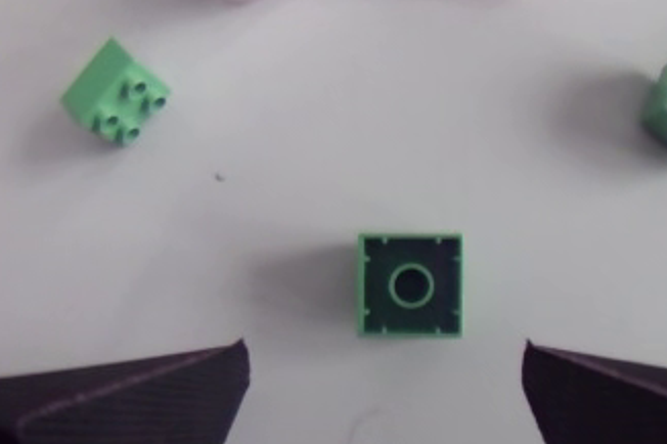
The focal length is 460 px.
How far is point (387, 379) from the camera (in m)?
0.157
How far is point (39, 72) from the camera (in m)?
0.174
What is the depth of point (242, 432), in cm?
15.7
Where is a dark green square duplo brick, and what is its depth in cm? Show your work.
Location: (410, 262)
Endpoints: (359, 285), (461, 285)
Apparent size = 461 - 359 = 102 px
Real size ≈ 3.0 cm
Depth = focal length × real size / apparent size = 460 × 3.0 / 102 = 13.5 cm
